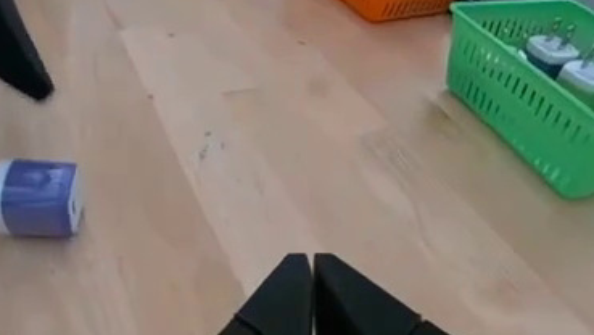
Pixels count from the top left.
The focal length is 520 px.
Q1. Work out how far the spot at pixel (x=593, y=174) is from the spot at pixel (x=12, y=277). Use cm.
A1. 30.1

Q2. What's the range from the camera to the spot at pixel (x=593, y=174)? Use cm.
A2. 29.8

Q3. Measure the spot at pixel (x=52, y=179) to the spot at pixel (x=345, y=290), straight line. Use cm.
A3. 17.8

